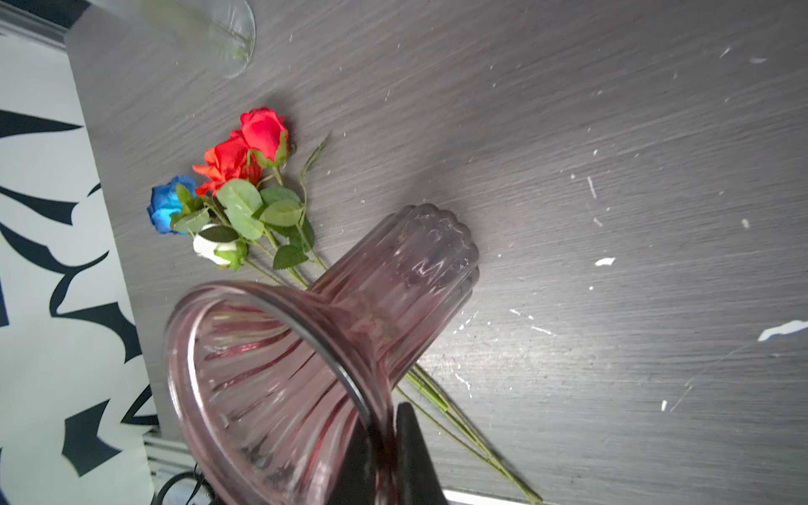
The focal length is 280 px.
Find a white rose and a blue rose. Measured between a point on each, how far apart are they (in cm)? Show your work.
White rose: at (205, 248), depth ~ 35.9 cm
Blue rose: at (166, 205), depth ~ 36.7 cm
Offset in the image plane ~ 7.6 cm
Depth offset = 36.7 - 35.9 = 0.8 cm
Total distance = sqrt(offset in the image plane**2 + depth offset**2) = sqrt(7.6**2 + 0.8**2) = 7.6 cm
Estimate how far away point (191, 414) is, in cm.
11.2
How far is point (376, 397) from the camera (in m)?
0.072
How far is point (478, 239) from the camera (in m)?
0.266
